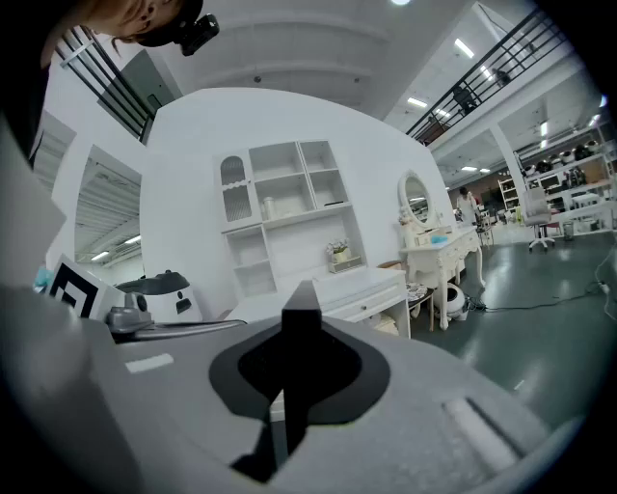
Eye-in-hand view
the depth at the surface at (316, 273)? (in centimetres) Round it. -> 121 centimetres
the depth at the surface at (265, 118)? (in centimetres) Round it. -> 125 centimetres
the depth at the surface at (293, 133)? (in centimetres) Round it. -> 129 centimetres
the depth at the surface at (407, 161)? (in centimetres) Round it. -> 151 centimetres
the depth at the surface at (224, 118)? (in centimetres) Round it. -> 118 centimetres
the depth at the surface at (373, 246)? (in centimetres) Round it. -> 133 centimetres
